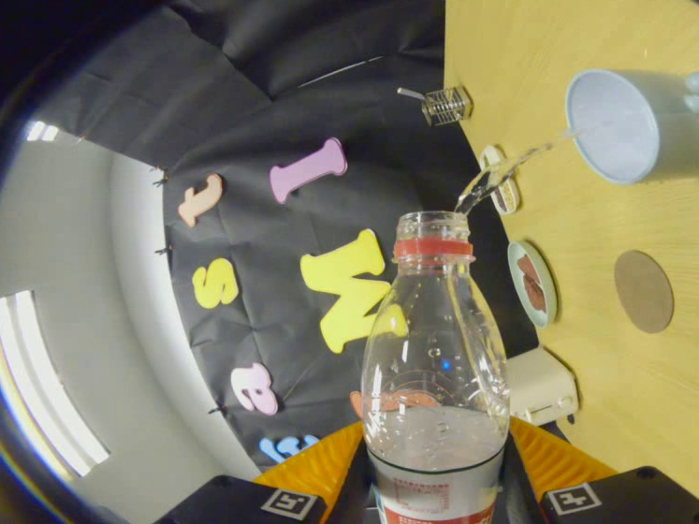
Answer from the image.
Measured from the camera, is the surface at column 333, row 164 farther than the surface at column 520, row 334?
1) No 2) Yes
2)
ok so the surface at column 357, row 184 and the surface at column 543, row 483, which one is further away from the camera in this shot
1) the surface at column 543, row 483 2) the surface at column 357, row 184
2)
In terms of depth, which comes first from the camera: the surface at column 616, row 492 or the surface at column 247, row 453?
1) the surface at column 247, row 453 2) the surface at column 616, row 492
2)
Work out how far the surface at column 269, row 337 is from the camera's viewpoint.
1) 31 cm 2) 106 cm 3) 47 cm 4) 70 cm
2)
